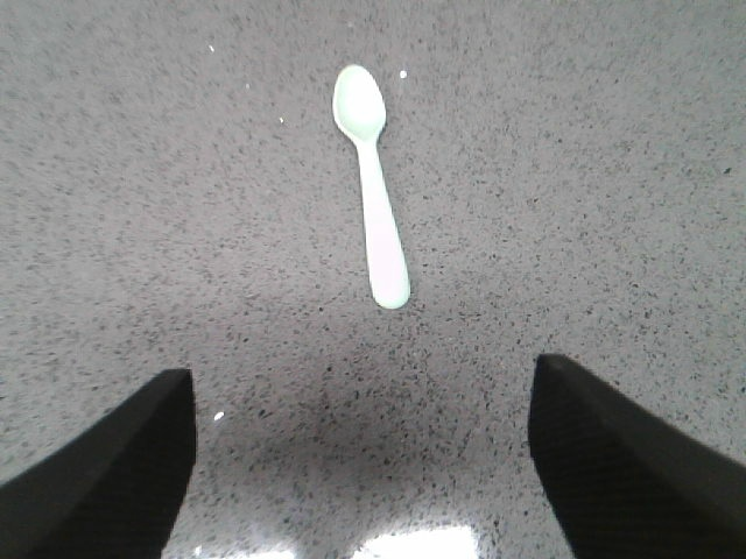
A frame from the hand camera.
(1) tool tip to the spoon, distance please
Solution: 26.5 centimeters
